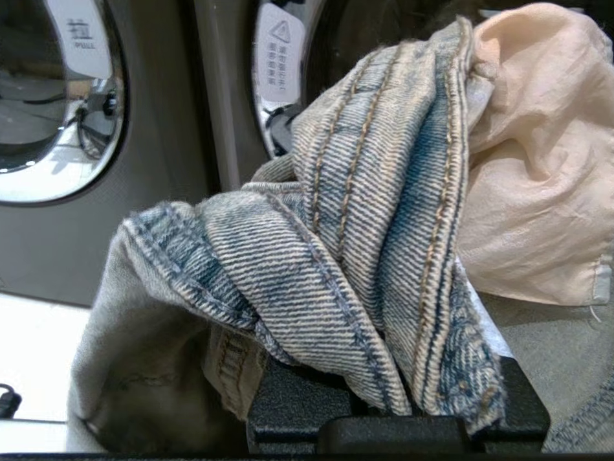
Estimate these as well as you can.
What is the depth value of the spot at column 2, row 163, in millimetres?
653 mm or so.
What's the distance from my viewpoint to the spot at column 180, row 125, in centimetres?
I'd estimate 58.6 cm.
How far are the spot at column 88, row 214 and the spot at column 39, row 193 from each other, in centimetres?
Looks like 7.4 cm.
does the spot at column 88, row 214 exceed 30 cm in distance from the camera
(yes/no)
yes
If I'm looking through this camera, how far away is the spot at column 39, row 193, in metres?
It's about 0.672 m away.
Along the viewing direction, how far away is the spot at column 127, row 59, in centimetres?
Depth: 51.5 cm.
